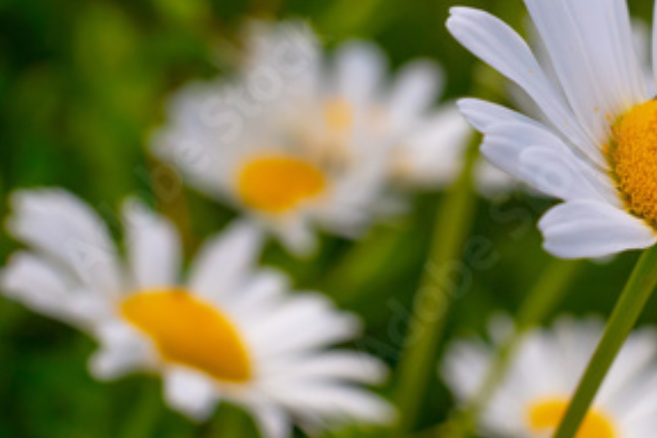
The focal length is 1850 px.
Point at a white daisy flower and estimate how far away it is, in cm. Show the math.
Position in the image: (192, 318)
Endpoints: (10, 231), (393, 414)
Apparent size = √((393 − 10)² + (414 − 231)²) = 424 px
Real size ≈ 4.4 cm
Distance from the camera = focal length × real size ÷ apparent size = 1850 × 4.4 ÷ 424 = 19.2 cm
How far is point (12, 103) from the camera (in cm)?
25.0
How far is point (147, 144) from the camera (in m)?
0.23
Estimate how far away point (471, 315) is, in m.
0.24
